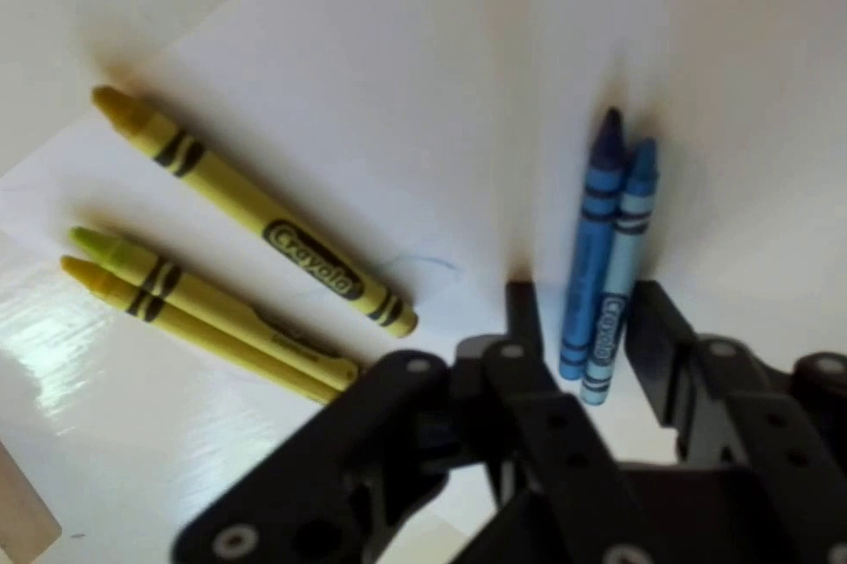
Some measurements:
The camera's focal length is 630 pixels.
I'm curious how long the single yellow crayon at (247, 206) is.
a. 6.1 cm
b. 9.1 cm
b
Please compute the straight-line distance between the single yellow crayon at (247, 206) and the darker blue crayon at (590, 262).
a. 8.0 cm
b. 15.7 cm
a
